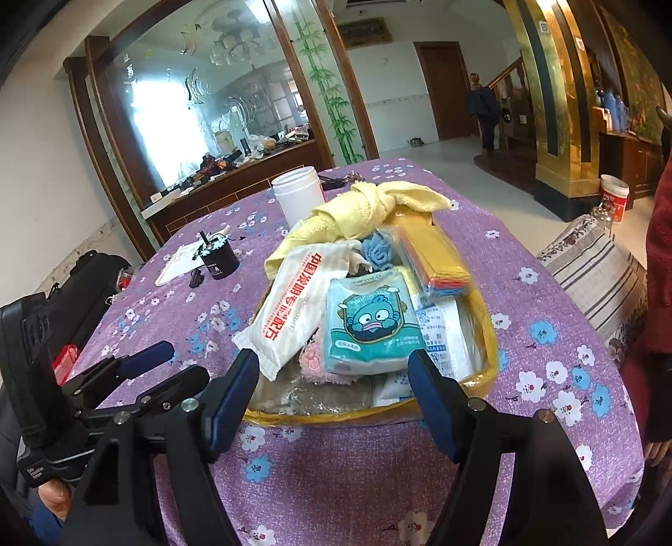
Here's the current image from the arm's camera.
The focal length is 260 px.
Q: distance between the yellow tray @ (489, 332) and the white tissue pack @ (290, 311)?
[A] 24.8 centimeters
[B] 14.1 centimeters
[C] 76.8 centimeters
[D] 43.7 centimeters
[B]
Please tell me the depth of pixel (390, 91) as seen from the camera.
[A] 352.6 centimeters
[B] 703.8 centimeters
[A]
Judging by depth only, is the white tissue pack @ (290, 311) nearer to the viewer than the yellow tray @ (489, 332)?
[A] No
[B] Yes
[A]
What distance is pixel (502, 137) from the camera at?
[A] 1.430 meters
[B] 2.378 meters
[B]
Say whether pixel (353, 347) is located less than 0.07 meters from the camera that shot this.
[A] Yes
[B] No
[B]
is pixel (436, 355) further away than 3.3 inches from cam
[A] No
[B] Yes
[B]
